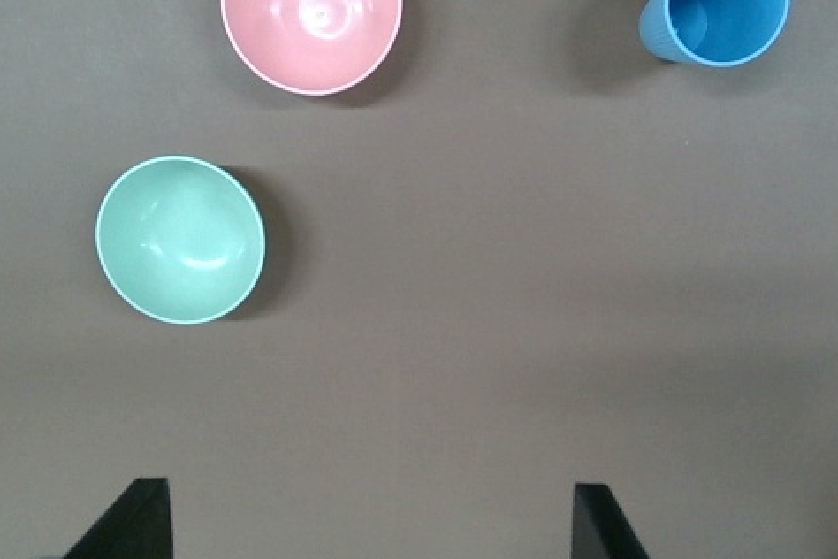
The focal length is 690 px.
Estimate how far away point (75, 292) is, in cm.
60.4
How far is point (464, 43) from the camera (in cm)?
55.8
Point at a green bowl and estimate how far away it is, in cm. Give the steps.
Pixel: (179, 237)
Edges: (103, 201), (258, 279)
Size in the image = √((258 − 103)² + (279 − 201)²) = 174 px
Physical size ≈ 13.5 cm
Distance = focal length × physical size / size in the image = 690 × 13.5 / 174 = 53.5 cm
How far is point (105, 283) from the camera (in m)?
0.602
